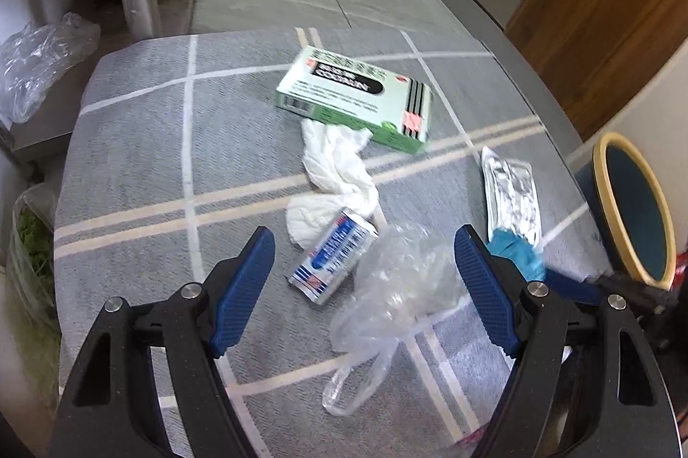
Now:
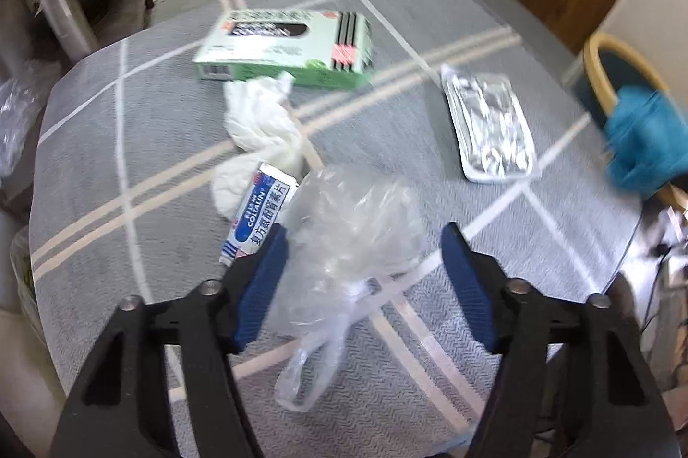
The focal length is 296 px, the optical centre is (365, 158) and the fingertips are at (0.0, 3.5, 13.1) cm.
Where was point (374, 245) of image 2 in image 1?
[434, 289]
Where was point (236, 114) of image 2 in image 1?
[316, 154]
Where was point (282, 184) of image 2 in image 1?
[363, 229]
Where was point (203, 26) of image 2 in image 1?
[279, 51]
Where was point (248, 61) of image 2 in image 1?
[330, 106]
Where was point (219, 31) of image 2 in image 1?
[303, 67]
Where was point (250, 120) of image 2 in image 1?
[330, 163]
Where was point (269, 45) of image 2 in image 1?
[349, 96]
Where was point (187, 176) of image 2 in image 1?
[260, 199]
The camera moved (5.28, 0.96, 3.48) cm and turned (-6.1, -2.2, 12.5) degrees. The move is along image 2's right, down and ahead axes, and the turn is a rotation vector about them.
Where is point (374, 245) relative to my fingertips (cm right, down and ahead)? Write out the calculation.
In image 1: (434, 289)
Lens distortion: too large to triangulate
Depth by eye ≈ 12.1 cm
Right of the camera = (x - centre x) * depth / focal length = (374 - 365) * 12.1 / 296 = 0.4 cm
Down from the camera = (y - centre y) * depth / focal length = (245 - 158) * 12.1 / 296 = 3.6 cm
From the fingertips = (right, down, depth) - fingertips = (0.4, 3.6, 12.1) - (0.0, 3.5, 13.1) = (0.4, 0.1, -1.0) cm
Is that point where the fingertips would close? yes
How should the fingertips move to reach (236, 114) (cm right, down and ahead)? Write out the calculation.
In image 1: (316, 154)
Lens distortion: too large to triangulate
Depth by eye ≈ 17.4 cm
Right of the camera ≈ -8.2 cm
Down from the camera ≈ -2.8 cm
From the fingertips = (right, down, depth) - fingertips = (-8.2, -2.8, 17.4) - (0.0, 3.5, 13.1) = (-8.2, -6.3, 4.3) cm
Is that point where the fingertips would close? no
